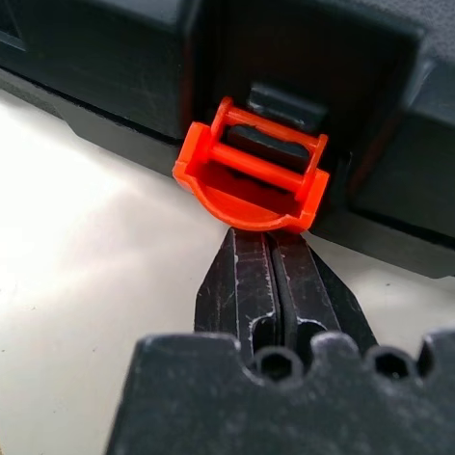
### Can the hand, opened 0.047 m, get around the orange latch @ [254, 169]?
Yes

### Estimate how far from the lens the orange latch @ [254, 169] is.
~0.072 m

